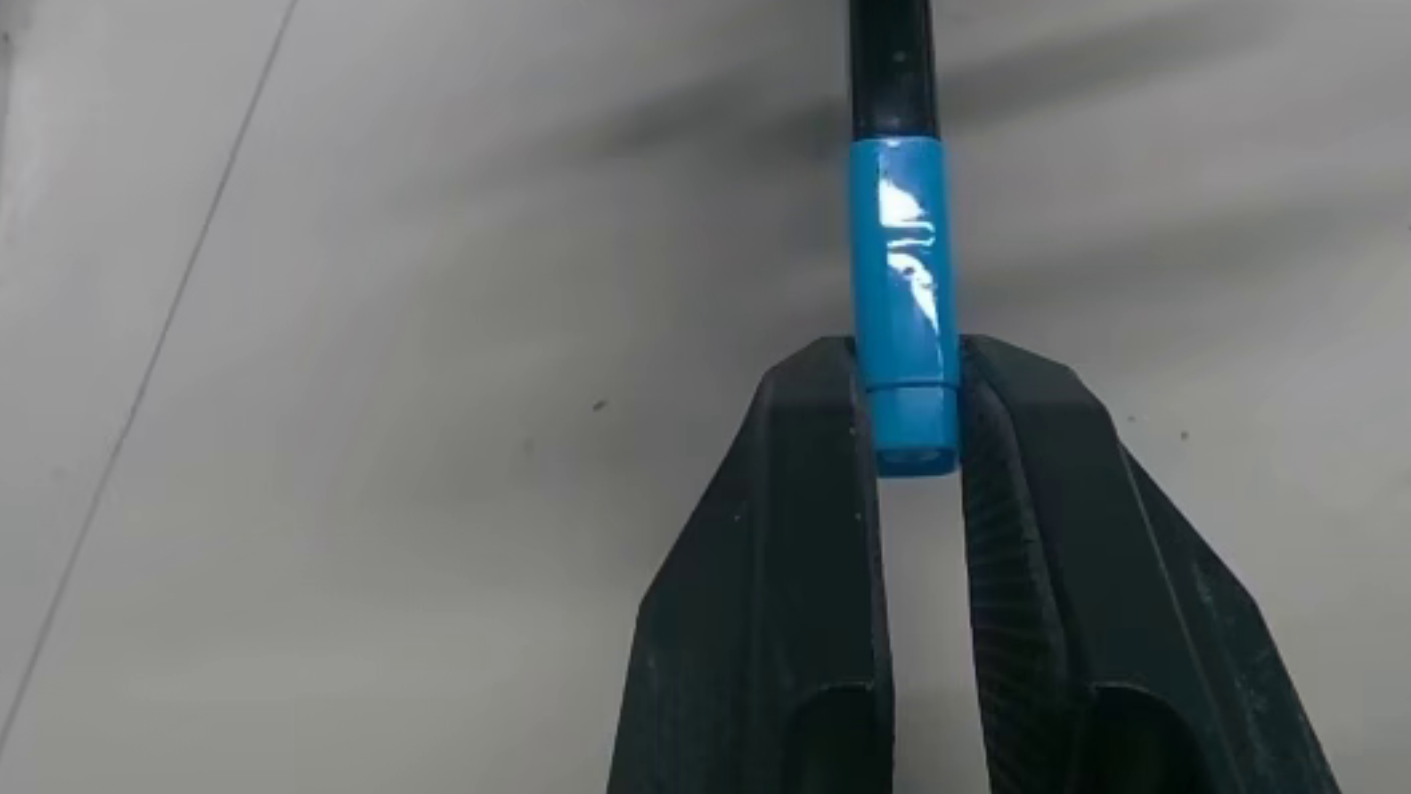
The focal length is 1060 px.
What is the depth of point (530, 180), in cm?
22.4
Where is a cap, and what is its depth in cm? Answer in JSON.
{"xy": [901, 287], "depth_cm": 10.1}
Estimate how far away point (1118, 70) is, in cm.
18.1
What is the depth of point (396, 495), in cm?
19.0
